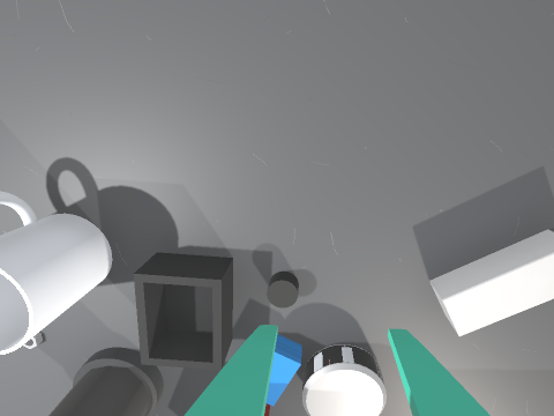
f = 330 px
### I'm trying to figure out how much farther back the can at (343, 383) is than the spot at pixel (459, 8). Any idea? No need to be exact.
around 7 centimetres

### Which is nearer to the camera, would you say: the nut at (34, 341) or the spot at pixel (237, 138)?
the spot at pixel (237, 138)

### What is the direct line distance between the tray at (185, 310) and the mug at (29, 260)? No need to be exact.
around 14 centimetres

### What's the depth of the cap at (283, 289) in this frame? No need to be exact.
around 32 centimetres

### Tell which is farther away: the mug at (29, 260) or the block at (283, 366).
the block

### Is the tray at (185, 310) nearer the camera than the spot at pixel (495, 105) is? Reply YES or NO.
NO

